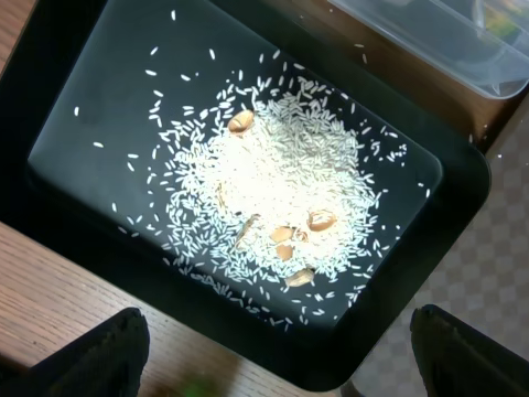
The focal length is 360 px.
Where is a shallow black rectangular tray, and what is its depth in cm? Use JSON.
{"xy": [45, 194], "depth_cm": 24.4}
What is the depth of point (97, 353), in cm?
7.1
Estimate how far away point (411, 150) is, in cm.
24.3
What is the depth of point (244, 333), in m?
0.247
